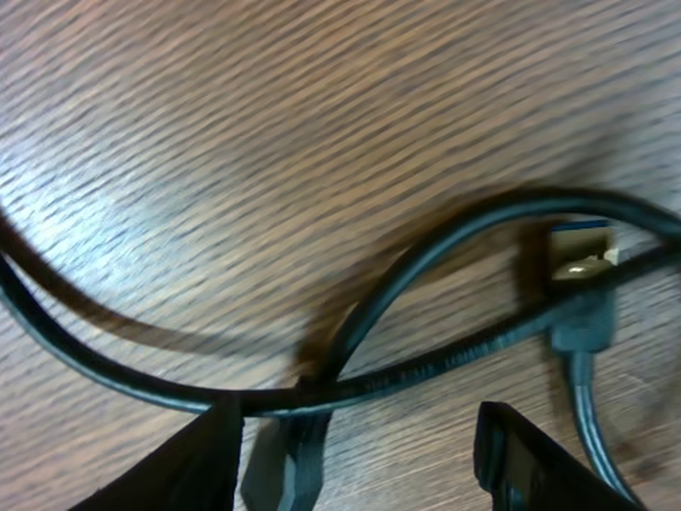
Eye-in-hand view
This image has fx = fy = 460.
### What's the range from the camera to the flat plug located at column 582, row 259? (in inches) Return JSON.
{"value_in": 3.9}

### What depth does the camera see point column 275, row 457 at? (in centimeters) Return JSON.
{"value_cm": 10.4}

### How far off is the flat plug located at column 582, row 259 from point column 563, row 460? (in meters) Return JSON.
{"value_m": 0.049}

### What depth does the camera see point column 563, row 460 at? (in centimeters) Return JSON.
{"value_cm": 6.5}

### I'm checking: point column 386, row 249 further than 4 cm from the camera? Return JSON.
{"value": true}

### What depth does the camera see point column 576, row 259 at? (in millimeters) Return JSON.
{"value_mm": 99}

